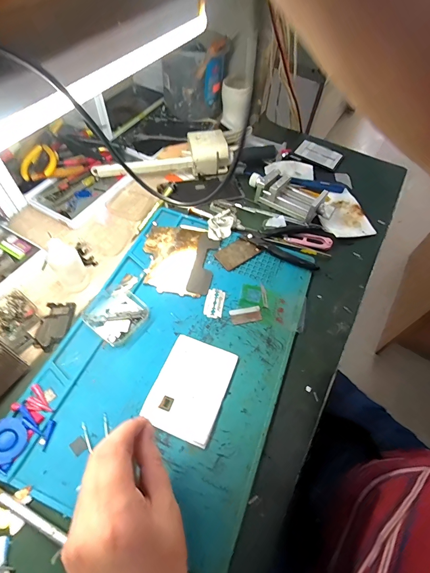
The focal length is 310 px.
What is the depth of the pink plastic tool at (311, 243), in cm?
46.3
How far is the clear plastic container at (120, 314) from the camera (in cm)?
37.7
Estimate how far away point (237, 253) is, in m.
0.445
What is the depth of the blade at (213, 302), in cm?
40.1
